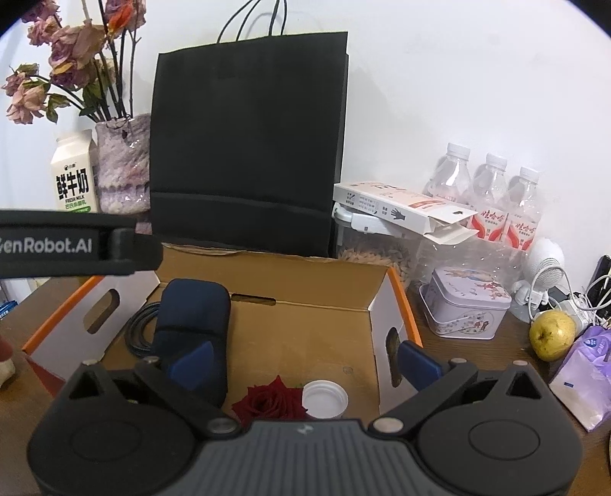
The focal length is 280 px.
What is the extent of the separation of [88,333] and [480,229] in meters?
0.497

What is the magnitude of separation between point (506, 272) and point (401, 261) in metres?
0.191

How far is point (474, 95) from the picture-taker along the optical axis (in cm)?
29.0

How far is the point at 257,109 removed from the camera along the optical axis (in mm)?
267

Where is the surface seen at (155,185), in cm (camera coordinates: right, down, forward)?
(-20.7, -12.3, 33.4)

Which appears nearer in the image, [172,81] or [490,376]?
[490,376]

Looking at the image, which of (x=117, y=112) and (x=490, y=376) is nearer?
(x=490, y=376)

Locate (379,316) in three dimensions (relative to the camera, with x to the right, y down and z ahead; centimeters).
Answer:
(8.2, 4.7, 31.5)

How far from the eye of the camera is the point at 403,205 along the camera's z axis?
27.3 centimetres

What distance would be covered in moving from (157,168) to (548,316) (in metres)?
0.559

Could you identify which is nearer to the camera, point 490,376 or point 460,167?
point 490,376

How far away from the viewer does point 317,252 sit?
0.330 metres

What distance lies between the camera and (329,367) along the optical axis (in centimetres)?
27.6

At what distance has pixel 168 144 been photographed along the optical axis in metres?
0.304

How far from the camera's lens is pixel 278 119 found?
267mm

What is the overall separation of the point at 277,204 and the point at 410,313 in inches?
7.25

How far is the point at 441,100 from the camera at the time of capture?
1.009ft

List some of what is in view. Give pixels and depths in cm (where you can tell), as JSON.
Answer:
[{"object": "cardboard box", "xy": [306, 282], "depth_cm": 34.1}, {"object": "pear", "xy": [552, 334]}]
